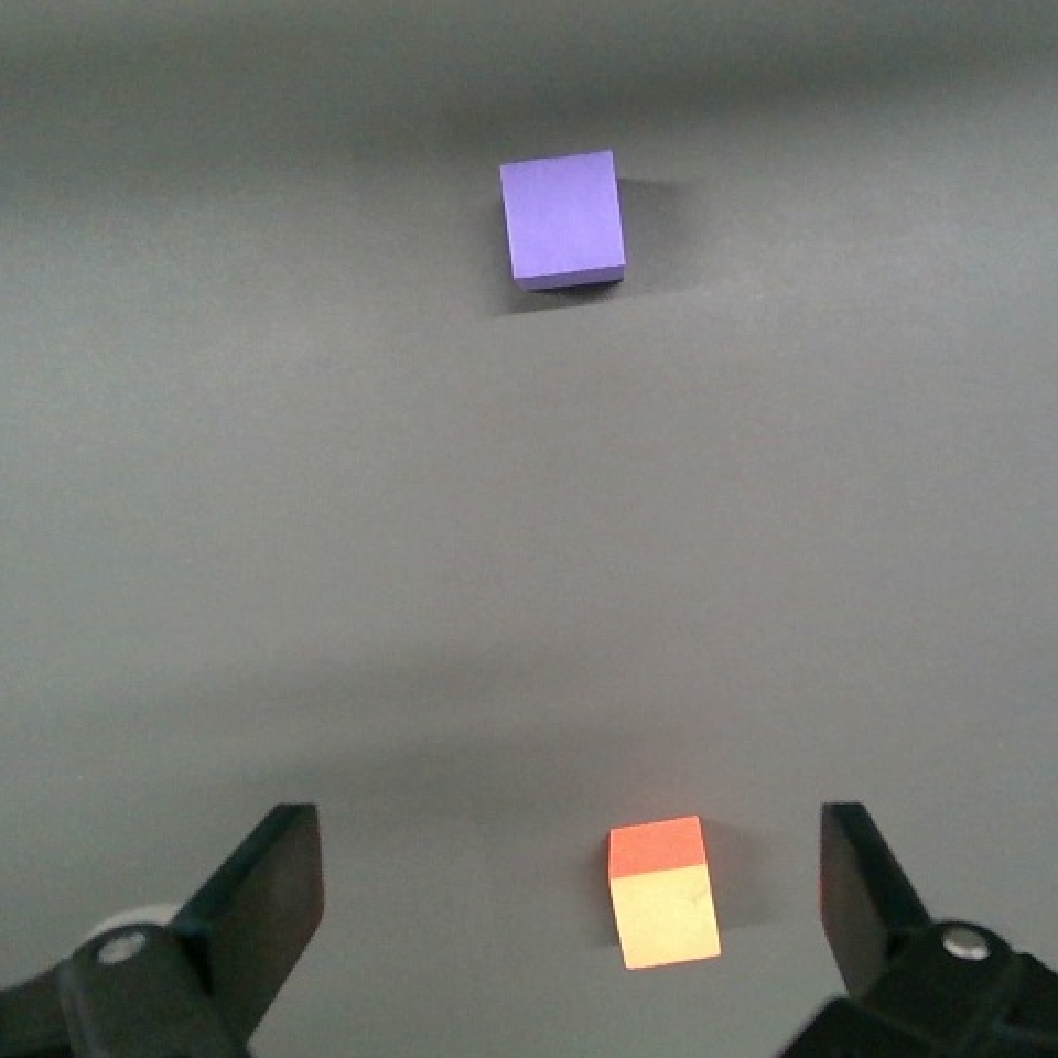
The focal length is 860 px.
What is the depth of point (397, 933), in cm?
59.1
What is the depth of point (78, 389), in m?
0.533
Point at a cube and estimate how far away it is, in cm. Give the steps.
Pixel: (660, 882)
Edges: (614, 901), (708, 885)
Span in pixels = sqrt((708 - 614)**2 + (901 - 885)**2) = 95 px
True span ~ 5.8 cm
Depth = focal length * true span / span in pixels = 860 * 5.8 / 95 = 52.5 cm
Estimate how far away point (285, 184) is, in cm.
51.2
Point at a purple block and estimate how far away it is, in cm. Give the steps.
Pixel: (563, 199)
Edges: (508, 228), (620, 214)
Span in pixels = sqrt((620 - 508)**2 + (228 - 214)**2) = 113 px
True span ~ 6.1 cm
Depth = focal length * true span / span in pixels = 860 * 6.1 / 113 = 46.4 cm
